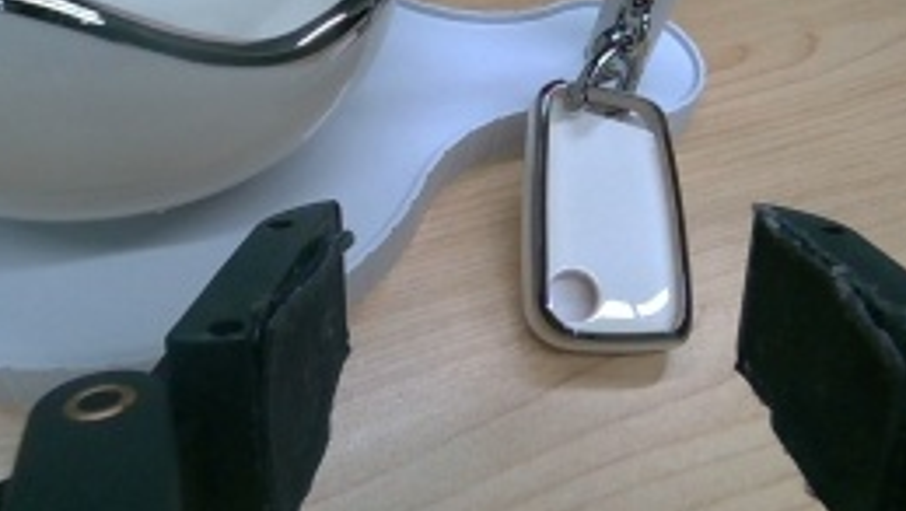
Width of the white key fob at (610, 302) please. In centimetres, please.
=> roughly 3.9 centimetres
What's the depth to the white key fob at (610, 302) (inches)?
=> roughly 7.1 inches
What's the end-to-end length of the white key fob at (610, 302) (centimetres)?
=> roughly 6.8 centimetres
